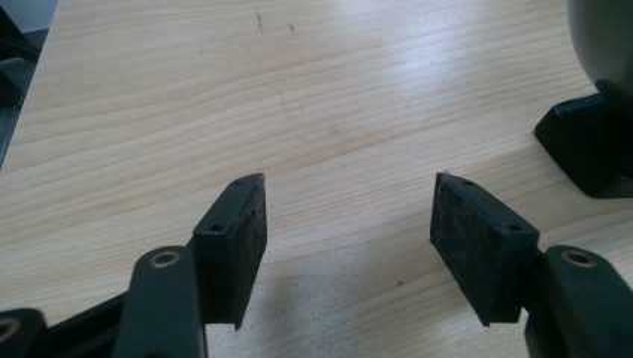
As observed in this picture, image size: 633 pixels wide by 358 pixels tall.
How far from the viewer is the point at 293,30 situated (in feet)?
0.734

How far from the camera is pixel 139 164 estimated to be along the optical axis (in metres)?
0.162

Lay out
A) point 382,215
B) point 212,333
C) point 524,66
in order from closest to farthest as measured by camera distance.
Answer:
point 212,333
point 382,215
point 524,66

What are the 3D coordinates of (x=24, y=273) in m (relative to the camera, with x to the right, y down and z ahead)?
(-0.120, 0.039, 0.132)

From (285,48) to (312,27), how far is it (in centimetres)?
2.9

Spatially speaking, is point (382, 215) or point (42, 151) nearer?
point (382, 215)

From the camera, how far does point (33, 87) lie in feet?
0.661

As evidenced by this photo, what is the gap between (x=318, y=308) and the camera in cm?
11.9

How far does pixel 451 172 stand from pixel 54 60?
0.260 m

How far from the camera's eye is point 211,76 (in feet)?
0.653

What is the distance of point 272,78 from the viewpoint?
0.195 m

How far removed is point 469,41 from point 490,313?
189mm

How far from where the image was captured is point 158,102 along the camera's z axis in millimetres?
188

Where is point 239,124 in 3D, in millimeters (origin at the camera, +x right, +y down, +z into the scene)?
(-42, -29, 174)

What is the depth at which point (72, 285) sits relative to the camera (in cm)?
12.8

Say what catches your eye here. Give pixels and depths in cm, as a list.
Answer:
- stapler (594, 146): 13.4 cm

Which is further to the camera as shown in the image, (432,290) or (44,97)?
(44,97)

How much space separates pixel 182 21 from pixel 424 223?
0.725ft
